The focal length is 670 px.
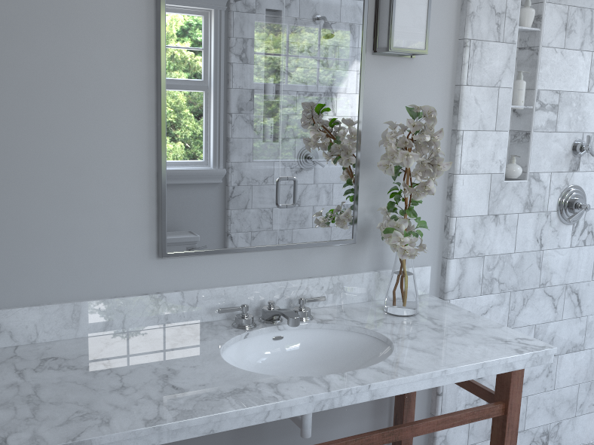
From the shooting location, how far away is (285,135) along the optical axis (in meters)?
2.15

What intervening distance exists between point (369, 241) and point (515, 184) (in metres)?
3.01

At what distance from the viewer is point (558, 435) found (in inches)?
174

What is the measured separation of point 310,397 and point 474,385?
2.50 feet

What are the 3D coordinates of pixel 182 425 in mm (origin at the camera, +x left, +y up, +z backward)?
(254, -450, -1473)

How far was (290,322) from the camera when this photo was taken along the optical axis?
201 centimetres

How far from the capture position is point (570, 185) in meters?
4.87

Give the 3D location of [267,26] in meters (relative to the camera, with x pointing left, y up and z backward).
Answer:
(0.09, 0.60, -2.06)

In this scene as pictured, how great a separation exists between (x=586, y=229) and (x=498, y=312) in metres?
0.85

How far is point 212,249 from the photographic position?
209 cm

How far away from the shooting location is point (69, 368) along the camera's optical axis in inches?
68.4

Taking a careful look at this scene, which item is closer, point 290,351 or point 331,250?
point 290,351

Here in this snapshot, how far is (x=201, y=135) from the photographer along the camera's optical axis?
6.62 ft

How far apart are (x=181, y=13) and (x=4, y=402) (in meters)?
1.14

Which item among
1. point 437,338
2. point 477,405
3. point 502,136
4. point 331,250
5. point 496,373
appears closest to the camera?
point 496,373

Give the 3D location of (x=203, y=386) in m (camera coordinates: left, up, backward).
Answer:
(0.23, -0.41, -1.65)

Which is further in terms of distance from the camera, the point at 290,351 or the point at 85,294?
the point at 290,351

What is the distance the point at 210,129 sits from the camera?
2028mm

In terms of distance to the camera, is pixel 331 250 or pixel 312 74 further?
pixel 331 250

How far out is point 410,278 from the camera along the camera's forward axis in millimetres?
2253

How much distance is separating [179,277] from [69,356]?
416 millimetres

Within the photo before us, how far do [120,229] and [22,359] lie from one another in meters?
0.45

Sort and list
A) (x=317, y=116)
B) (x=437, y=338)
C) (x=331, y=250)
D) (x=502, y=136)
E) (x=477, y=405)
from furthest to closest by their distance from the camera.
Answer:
(x=502, y=136)
(x=477, y=405)
(x=331, y=250)
(x=317, y=116)
(x=437, y=338)
